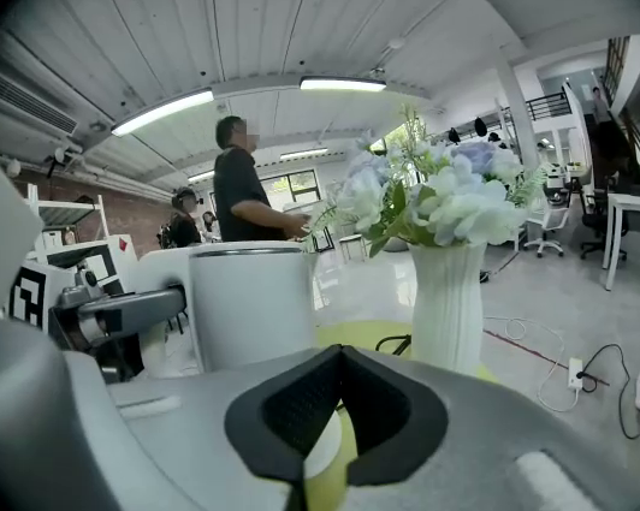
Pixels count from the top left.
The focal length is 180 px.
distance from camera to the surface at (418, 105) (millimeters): 2617
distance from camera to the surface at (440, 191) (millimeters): 101
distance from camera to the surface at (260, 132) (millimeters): 3027
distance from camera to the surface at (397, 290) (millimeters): 1736
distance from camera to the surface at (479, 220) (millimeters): 81
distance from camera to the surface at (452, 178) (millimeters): 97
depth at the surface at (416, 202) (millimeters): 113
